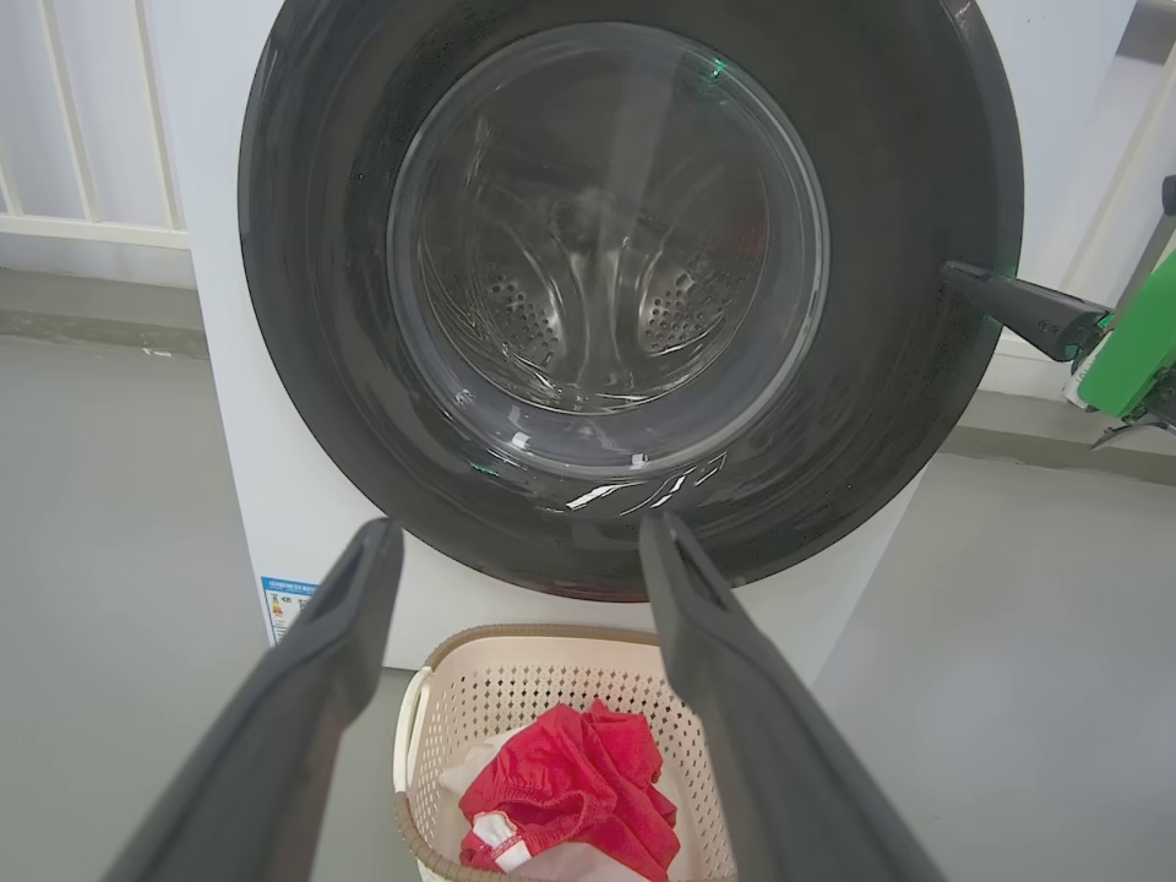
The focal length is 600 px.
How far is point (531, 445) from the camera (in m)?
0.51
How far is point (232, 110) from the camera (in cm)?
37.4
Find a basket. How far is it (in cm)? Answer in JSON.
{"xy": [506, 669], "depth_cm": 57.1}
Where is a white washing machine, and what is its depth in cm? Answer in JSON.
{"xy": [582, 218], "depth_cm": 43.4}
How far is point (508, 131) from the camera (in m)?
0.39
